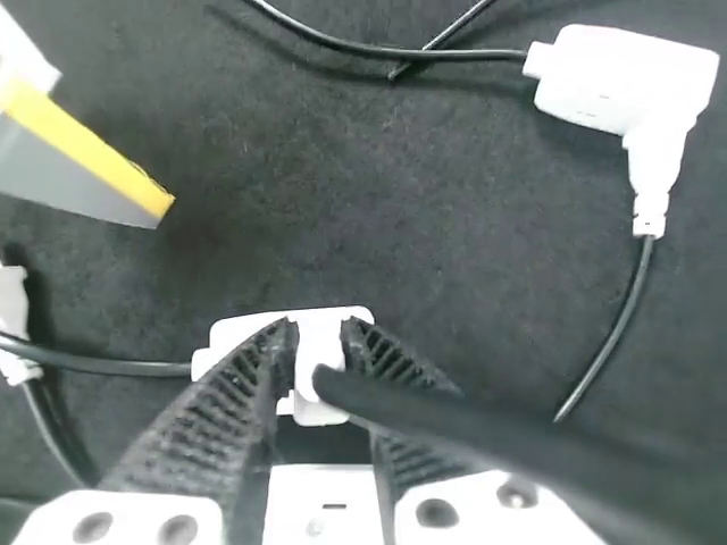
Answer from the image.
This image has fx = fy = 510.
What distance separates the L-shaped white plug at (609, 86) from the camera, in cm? 16.4 centimeters
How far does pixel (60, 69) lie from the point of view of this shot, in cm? 19.7 centimeters
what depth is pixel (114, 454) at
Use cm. 16.1 centimeters
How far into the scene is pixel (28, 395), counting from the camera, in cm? 16.5 centimeters
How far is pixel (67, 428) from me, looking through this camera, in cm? 16.3 centimeters
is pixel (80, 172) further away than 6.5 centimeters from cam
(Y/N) Y
